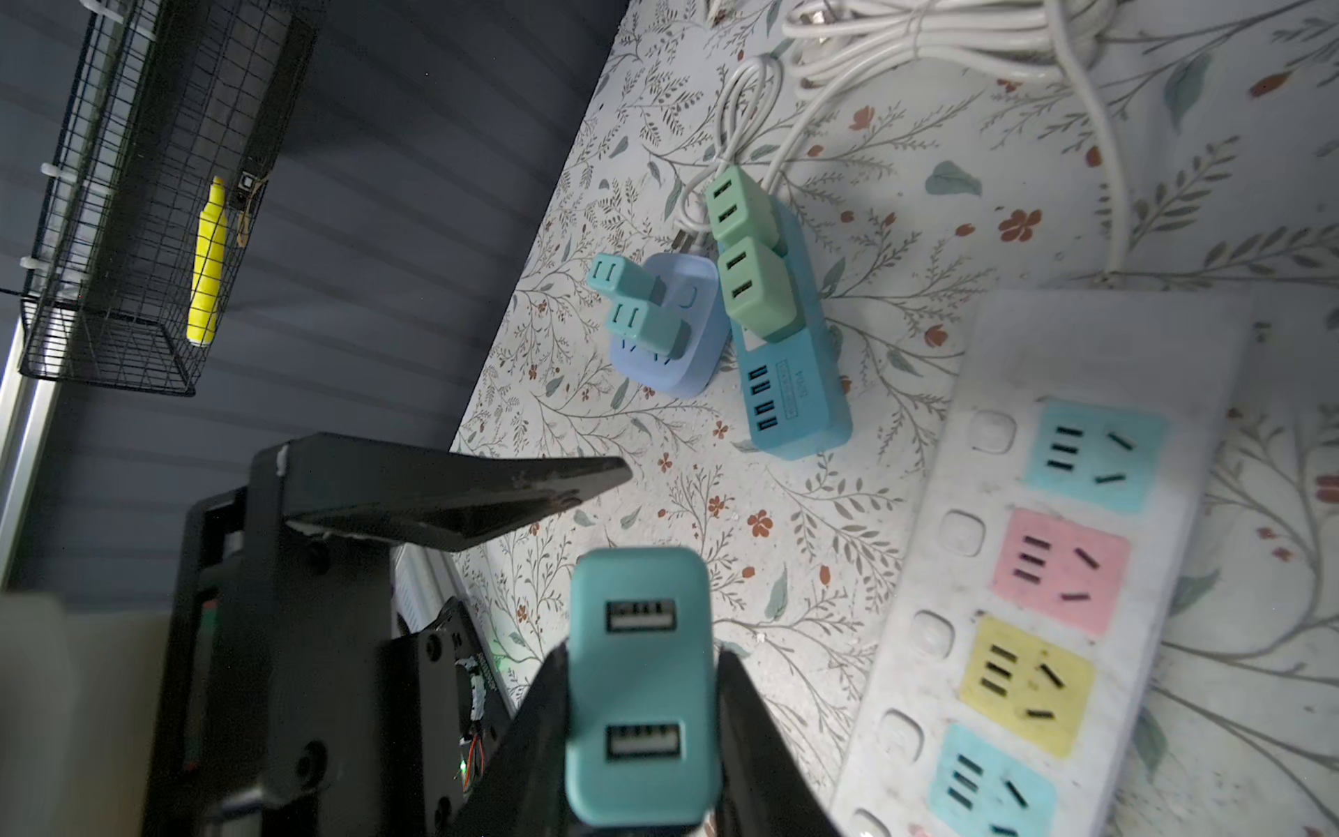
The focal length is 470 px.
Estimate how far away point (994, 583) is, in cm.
18.6
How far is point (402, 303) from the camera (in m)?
0.583
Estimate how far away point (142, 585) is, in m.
0.538
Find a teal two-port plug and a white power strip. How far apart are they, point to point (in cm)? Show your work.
Teal two-port plug: at (644, 759), depth ≈ 7.6 cm
White power strip: at (1095, 381), depth ≈ 17.8 cm
Gap in the image plane ≈ 18.2 cm
Depth gap = 17.8 - 7.6 = 10.2 cm
Straight-line distance = √(gap in the image plane² + depth gap²) = √(18.2² + 10.2²) = 20.9 cm
